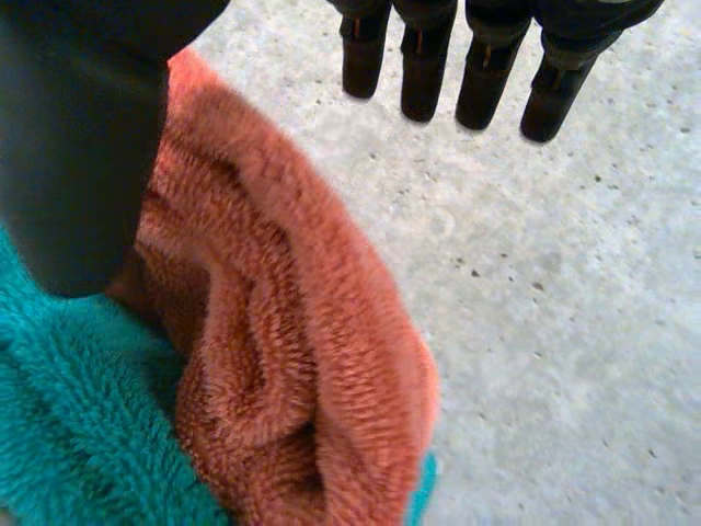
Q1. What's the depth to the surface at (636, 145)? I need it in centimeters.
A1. 49.6 centimeters

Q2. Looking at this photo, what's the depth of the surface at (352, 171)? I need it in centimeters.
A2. 54.3 centimeters

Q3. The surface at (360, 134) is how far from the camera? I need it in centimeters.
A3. 54.2 centimeters

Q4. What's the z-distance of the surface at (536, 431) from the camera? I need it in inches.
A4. 19.9 inches

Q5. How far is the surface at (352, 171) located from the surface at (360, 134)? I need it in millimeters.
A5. 48 millimeters

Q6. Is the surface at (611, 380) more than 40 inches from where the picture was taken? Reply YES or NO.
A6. NO

